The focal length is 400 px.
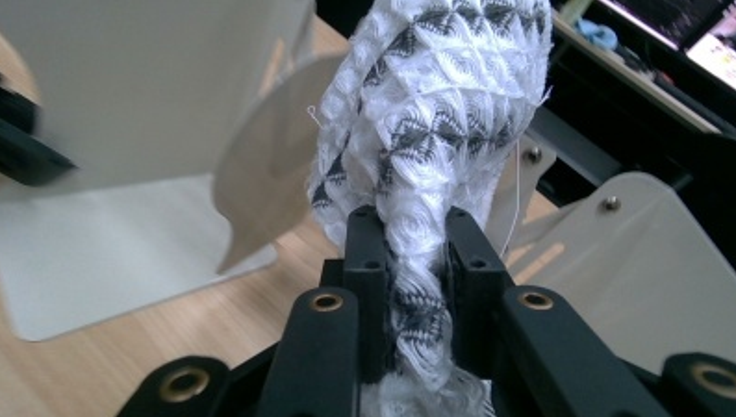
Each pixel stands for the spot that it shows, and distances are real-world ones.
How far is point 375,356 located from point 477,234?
0.033 meters

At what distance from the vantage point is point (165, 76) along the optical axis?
216mm

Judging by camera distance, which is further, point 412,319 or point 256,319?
point 256,319

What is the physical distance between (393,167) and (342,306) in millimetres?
34

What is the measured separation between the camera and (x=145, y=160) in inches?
9.84

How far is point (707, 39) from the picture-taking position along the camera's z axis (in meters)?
1.489

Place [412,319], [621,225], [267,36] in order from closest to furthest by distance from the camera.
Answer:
[412,319], [621,225], [267,36]

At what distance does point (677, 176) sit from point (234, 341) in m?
1.907

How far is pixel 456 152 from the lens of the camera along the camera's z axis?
3.59 inches

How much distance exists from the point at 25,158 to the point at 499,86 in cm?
22.5

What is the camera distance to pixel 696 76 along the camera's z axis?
5.005 feet

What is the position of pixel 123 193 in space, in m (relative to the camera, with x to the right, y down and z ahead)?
(-0.153, -0.009, 0.252)

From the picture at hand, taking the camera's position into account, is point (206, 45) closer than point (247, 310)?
Yes

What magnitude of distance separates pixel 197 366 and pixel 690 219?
0.209m

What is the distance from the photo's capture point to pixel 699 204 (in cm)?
161.9

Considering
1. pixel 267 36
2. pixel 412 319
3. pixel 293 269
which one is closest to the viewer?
pixel 412 319

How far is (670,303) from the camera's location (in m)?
0.179

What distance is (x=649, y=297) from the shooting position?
18.7 cm

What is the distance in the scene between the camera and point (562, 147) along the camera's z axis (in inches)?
73.31

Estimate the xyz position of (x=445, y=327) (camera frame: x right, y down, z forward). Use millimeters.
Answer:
(16, 24, 81)

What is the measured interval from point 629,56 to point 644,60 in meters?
0.143

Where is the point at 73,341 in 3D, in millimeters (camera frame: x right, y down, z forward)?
(-137, 62, 188)
